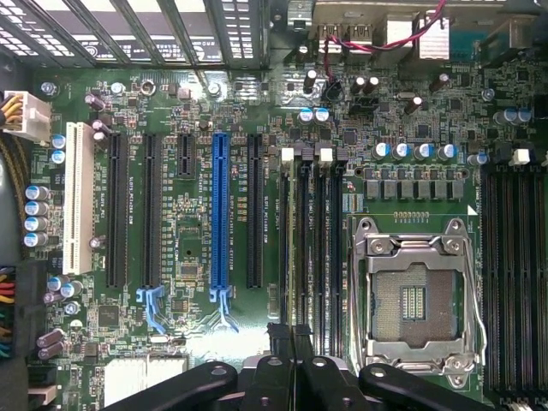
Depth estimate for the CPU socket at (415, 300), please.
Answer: About 20.3 centimetres
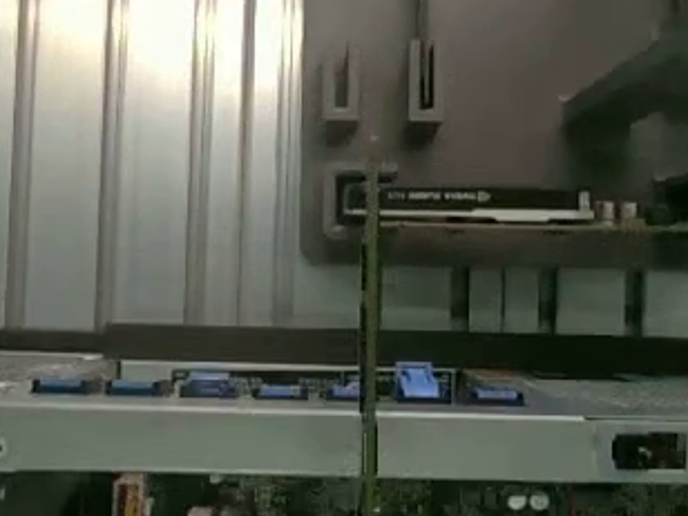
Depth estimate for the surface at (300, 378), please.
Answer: About 37.4 centimetres
